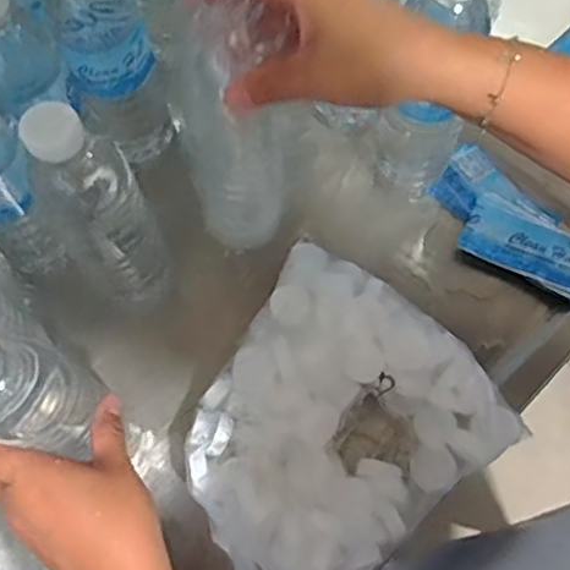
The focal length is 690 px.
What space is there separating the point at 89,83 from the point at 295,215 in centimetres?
18.9

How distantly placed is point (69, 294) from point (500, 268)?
0.344 meters

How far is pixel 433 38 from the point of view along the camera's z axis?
0.355m

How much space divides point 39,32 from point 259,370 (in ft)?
0.861

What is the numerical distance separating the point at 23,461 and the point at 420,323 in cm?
28.5

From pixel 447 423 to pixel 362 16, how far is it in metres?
0.281

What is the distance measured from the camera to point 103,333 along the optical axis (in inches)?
21.94

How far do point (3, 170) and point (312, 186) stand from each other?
25.6 cm

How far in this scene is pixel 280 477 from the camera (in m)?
0.464

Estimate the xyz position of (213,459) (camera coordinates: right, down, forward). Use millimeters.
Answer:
(-49, 120, 470)

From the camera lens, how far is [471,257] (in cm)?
55.4

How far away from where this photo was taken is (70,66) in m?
0.486

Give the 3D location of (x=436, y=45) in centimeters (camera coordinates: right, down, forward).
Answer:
(7.6, -12.1, 35.5)

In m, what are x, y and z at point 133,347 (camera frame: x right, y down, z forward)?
(-0.122, 0.051, 0.561)

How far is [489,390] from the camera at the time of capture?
482 millimetres

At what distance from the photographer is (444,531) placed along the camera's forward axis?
4.255 ft

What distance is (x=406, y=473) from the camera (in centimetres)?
48.3

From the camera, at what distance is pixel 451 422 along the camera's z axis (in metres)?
0.488

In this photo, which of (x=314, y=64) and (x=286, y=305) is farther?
(x=286, y=305)

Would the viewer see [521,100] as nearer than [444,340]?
Yes

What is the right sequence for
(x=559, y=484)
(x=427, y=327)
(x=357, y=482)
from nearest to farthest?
(x=357, y=482)
(x=427, y=327)
(x=559, y=484)

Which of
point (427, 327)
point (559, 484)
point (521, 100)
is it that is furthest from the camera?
point (559, 484)

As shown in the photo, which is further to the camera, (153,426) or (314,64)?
(153,426)
